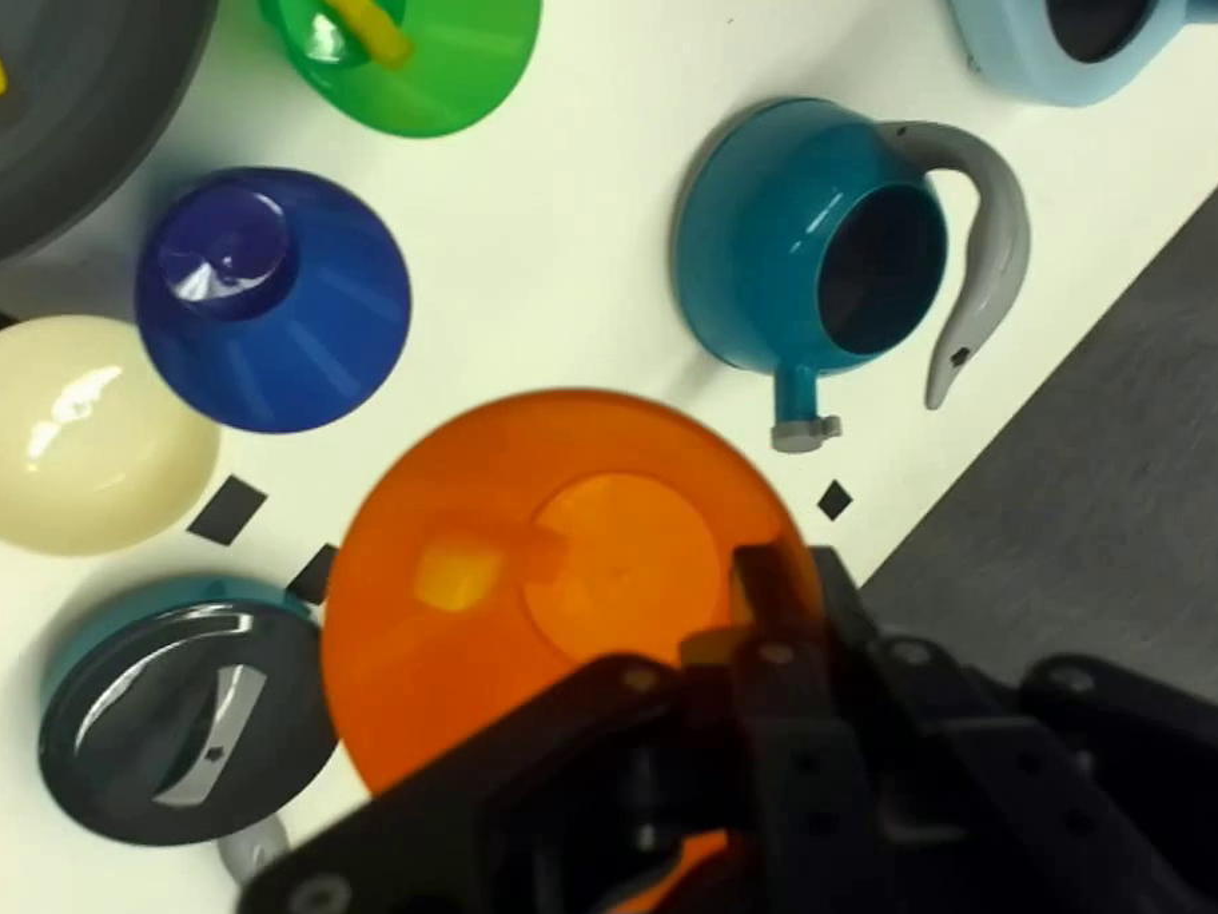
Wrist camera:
gripper aperture needed for the blue cup at (275,299)? Measure in mm. No need to be exact.
around 77 mm
What's the camera depth reading for the blue cup at (275,299)? Measure in mm. No need to be exact.
around 288 mm
Tell me which of the cream bowl at (75,434) and the teal kettle at (784,241) is more distant from the lens.
the teal kettle
